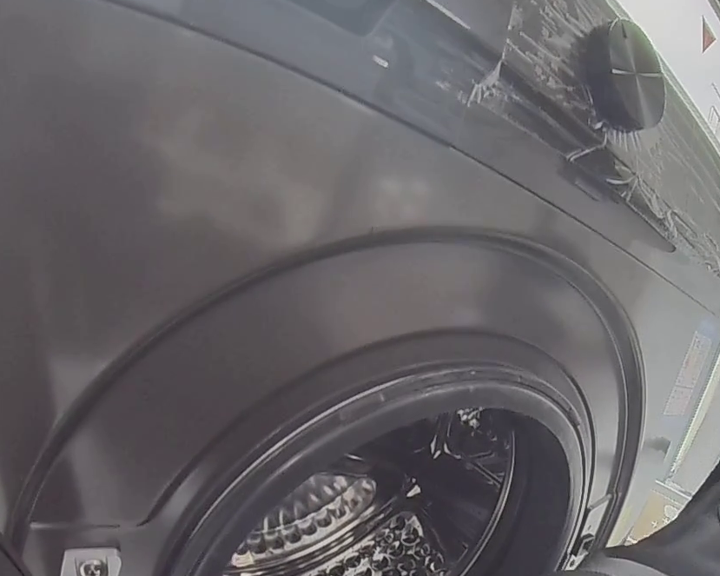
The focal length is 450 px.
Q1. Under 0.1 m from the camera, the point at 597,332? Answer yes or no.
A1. no

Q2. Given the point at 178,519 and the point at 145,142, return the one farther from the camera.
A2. the point at 178,519

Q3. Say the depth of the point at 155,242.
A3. 0.141 m

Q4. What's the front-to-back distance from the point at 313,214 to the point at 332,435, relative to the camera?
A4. 0.026 m

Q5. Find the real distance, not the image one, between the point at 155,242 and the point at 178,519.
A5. 0.106 m

